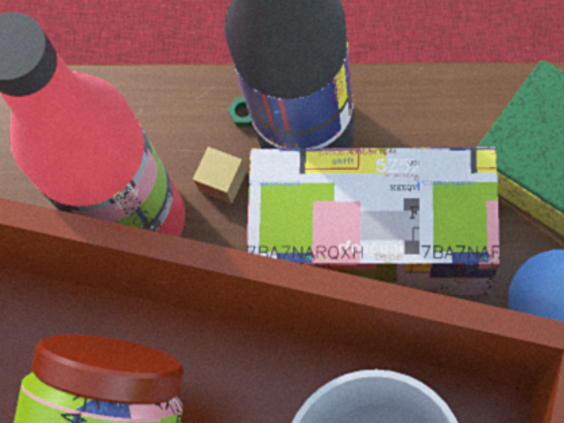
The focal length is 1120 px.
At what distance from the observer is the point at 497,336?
1.708ft

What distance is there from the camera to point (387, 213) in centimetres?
59.1

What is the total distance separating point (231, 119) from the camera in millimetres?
693

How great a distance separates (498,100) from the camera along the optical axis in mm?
680

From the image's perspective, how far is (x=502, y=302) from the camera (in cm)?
64.2

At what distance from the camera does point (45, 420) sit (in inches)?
20.10

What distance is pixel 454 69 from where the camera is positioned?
0.689 meters
